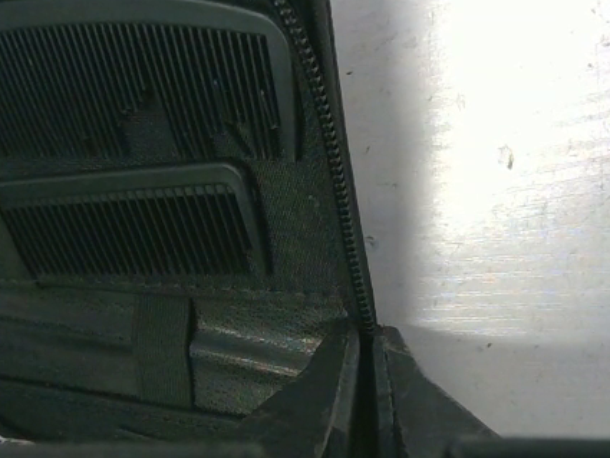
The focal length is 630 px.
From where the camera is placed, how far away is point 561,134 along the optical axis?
12.8 centimetres

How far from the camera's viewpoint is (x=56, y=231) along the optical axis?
172 millimetres

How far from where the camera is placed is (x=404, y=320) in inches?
5.78

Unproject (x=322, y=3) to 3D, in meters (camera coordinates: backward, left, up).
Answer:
(-0.129, -0.004, 0.046)

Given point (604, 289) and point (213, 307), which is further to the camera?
point (213, 307)

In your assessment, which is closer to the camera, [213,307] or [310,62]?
[310,62]

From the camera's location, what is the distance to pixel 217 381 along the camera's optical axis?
0.163 metres

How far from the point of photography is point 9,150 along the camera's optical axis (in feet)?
0.552

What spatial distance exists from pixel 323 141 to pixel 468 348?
0.188ft

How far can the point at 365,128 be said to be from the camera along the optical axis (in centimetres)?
14.8

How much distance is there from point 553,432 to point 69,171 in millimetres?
132

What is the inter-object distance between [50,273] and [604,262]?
0.471 feet

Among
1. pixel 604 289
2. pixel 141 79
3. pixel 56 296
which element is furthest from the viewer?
pixel 56 296

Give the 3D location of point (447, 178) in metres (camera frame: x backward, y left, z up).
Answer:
(-0.140, -0.032, 0.011)

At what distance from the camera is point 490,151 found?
135 millimetres

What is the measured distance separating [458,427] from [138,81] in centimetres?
10.5

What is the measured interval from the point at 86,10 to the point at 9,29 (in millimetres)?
22

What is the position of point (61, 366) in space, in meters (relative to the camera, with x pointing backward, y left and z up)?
(-0.185, 0.069, -0.040)

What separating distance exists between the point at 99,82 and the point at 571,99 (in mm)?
105

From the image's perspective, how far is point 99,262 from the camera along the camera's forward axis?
0.171 m

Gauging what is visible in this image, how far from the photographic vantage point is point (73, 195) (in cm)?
16.4

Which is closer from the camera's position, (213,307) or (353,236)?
(353,236)

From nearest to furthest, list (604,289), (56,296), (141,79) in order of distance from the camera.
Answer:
(604,289) → (141,79) → (56,296)
